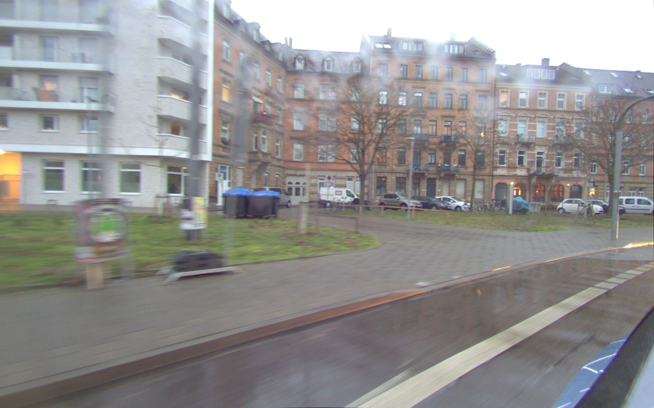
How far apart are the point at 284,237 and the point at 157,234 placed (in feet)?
12.4

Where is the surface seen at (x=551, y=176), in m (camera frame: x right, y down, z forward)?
(29.46, -2.88, 43.45)

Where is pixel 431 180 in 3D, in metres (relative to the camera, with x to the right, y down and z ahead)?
(14.43, -2.53, 44.95)

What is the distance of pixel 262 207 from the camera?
58.4 ft

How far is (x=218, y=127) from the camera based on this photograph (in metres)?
29.8

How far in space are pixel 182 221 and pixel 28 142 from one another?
2355 cm

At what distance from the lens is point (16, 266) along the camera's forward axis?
587 cm

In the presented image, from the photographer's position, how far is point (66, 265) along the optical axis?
5.99 metres

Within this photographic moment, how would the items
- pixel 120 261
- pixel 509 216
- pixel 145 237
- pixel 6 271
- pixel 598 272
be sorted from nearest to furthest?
pixel 6 271 < pixel 120 261 < pixel 598 272 < pixel 145 237 < pixel 509 216

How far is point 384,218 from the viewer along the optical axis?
64.2 feet

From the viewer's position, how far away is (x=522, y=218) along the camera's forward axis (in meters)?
22.5

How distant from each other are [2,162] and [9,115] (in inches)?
211

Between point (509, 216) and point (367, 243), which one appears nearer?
point (367, 243)

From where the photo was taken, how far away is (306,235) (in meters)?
10.6

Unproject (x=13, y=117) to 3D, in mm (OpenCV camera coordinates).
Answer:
(-22537, -5791, 24633)

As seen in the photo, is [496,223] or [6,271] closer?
[6,271]

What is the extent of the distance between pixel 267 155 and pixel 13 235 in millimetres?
26674

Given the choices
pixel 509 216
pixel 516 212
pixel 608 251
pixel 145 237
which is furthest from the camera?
pixel 516 212

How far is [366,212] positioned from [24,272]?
2096 centimetres

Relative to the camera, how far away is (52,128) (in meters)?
27.5

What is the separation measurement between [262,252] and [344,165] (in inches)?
1343

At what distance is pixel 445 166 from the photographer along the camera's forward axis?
41.3m

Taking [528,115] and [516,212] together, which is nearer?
[516,212]
